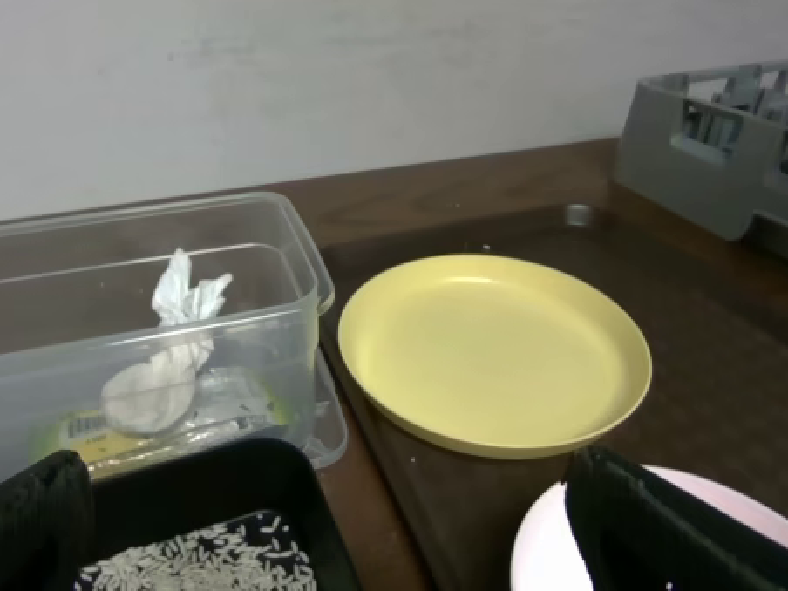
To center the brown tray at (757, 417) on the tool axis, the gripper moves 24.0 centimeters right and 13.4 centimeters down.
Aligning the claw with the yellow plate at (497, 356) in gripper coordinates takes 10.9 centimeters right and 13.0 centimeters down.
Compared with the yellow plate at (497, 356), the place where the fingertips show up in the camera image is lower.
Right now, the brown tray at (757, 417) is 32.6 centimeters from the gripper tips.
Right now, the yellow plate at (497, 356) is 28.5 centimeters from the gripper tips.
